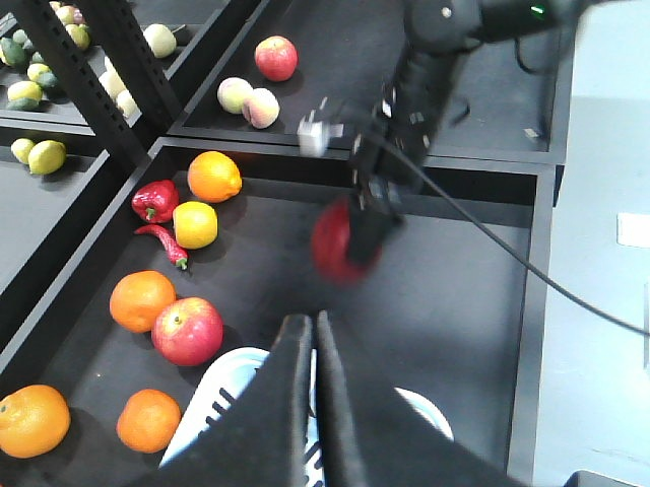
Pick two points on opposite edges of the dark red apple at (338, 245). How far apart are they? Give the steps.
Actual size ≈ 7.7 cm
Endpoints: (320, 216), (359, 279)
Size in the image = √((359 - 320)² + (279 - 216)²) = 74 px
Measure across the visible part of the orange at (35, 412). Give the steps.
Actual size ≈ 9.2 cm
Endpoints: (35, 385), (35, 456)
Size in the image = 456 - 385 = 71 px
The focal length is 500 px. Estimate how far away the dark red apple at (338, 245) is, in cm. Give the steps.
Depth = focal length · actual size / size in the image = 500 · 7.7 / 74 = 52.0 cm
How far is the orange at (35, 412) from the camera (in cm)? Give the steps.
Depth = focal length · actual size / size in the image = 500 · 9.2 / 71 = 64.8 cm
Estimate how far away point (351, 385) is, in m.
0.083
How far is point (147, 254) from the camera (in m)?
0.907
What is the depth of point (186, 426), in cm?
54.3
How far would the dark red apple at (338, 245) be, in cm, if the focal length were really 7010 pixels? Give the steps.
Depth = focal length · actual size / size in the image = 7010 · 7.7 / 74 = 729.4 cm
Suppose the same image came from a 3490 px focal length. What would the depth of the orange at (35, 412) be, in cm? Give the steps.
Depth = focal length · actual size / size in the image = 3490 · 9.2 / 71 = 452.2 cm
